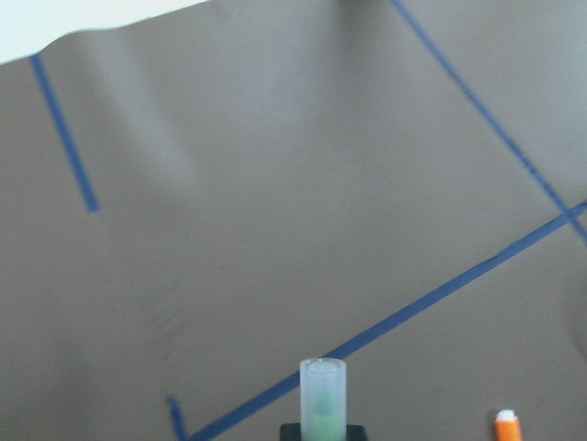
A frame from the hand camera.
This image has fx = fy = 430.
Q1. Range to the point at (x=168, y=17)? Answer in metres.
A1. The camera is 0.474 metres from the point at (x=168, y=17).

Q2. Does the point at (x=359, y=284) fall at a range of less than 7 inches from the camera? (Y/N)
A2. N

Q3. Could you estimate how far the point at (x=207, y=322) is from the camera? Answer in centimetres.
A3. It's about 35.0 centimetres away.

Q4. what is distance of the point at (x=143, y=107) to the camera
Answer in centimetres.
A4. The camera is 42.6 centimetres from the point at (x=143, y=107).

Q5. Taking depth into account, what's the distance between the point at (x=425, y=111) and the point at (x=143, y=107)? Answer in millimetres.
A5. Estimated: 294 millimetres.

